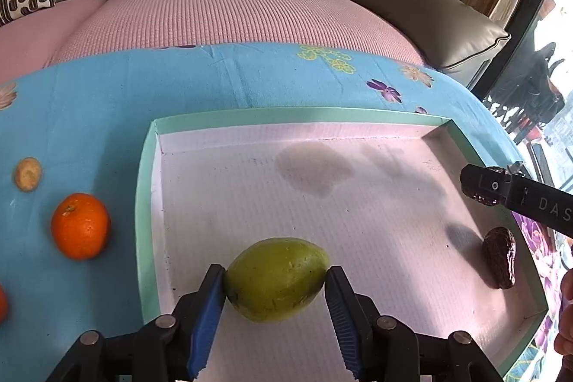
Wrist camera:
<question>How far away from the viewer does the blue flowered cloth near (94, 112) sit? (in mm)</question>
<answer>186 mm.</answer>
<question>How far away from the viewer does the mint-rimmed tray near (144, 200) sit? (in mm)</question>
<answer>127 mm.</answer>
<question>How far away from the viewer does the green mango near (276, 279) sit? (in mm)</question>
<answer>104 mm.</answer>
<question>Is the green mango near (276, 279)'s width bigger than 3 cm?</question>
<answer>Yes.</answer>
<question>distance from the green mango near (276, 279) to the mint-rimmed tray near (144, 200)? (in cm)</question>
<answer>7.9 cm.</answer>
